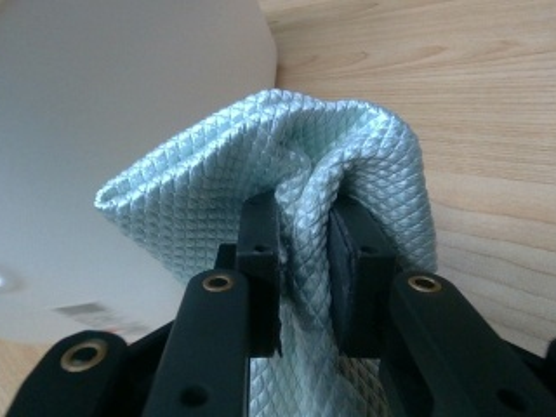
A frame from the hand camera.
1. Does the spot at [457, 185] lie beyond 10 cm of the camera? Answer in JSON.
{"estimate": true}
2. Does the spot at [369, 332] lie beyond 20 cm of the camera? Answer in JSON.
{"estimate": false}
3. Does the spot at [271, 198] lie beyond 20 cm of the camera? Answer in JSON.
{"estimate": false}
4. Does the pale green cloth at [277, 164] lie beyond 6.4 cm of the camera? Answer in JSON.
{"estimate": true}
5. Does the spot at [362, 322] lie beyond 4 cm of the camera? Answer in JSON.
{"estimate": true}
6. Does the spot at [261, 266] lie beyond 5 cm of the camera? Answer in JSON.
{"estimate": true}
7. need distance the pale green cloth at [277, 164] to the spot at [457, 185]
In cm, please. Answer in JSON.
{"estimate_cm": 11.4}
